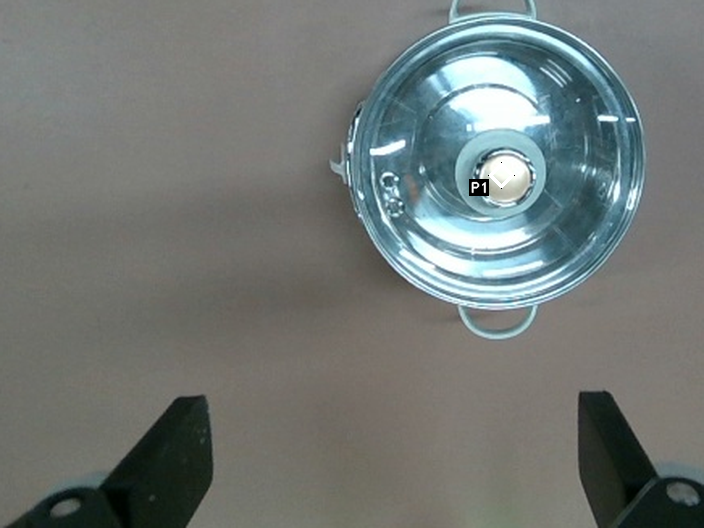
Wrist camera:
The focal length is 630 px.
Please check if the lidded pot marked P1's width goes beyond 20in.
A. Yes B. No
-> B.
